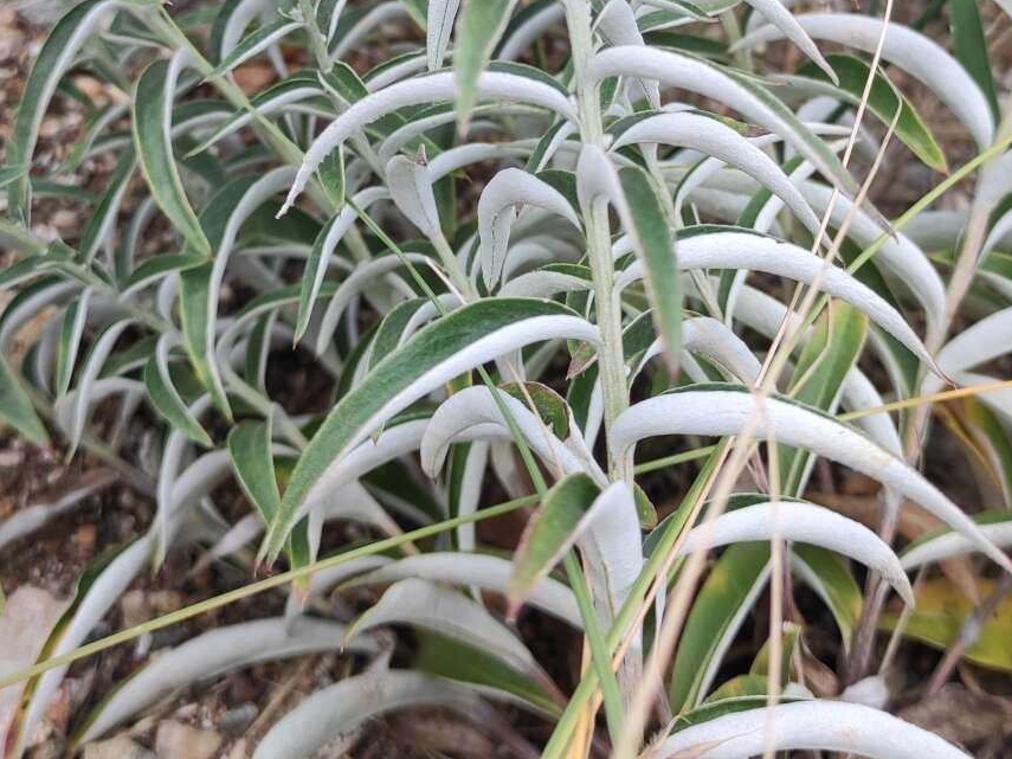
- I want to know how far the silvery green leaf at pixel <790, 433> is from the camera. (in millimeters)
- Along the camera's viewing axis, the silvery green leaf at pixel <790, 433> is 305 millimetres out.
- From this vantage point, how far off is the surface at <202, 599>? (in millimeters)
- The surface at <202, 599> is at a depth of 429 millimetres.
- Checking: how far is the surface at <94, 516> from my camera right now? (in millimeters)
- The z-distance from the camera to the surface at <94, 516> is 452 millimetres.
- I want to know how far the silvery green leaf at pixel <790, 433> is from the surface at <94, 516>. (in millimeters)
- A string stretched from the silvery green leaf at pixel <790, 433> to the surface at <94, 516> would measure 202 millimetres.
